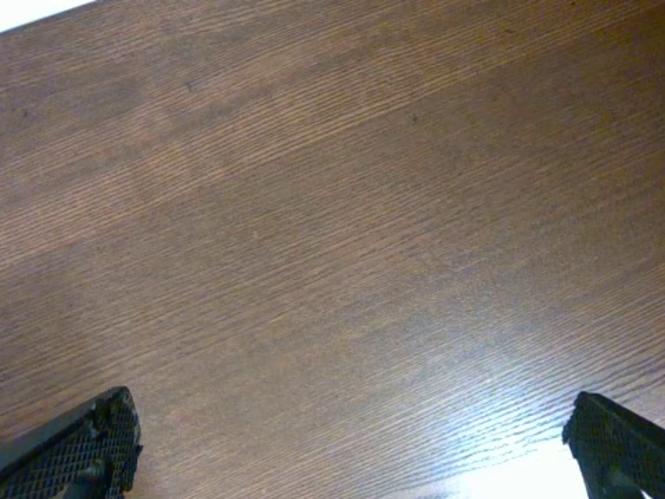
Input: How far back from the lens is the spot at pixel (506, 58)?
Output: About 334 millimetres.
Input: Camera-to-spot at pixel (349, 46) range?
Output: About 330 millimetres.
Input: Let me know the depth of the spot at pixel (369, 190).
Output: About 325 millimetres.
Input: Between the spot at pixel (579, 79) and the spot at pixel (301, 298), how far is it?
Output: About 271 millimetres.
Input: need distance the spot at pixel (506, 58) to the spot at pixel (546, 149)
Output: About 75 millimetres.
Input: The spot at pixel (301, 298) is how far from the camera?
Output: About 320 millimetres.
